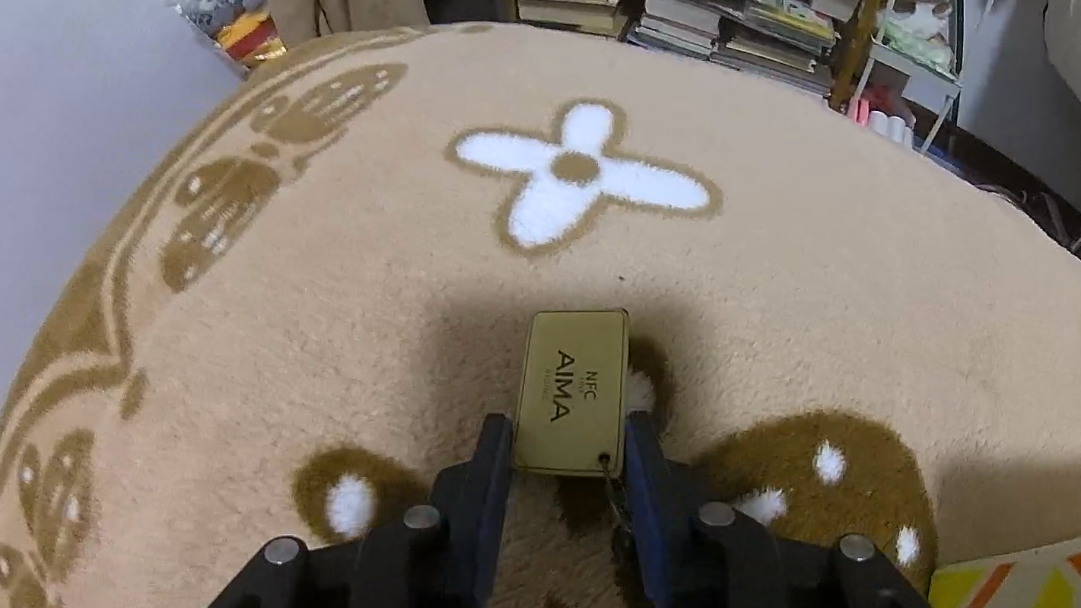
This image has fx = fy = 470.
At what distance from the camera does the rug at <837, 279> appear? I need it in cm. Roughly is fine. about 17 centimeters
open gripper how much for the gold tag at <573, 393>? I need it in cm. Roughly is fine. about 3 centimeters
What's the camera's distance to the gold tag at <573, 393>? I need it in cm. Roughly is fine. about 12 centimeters
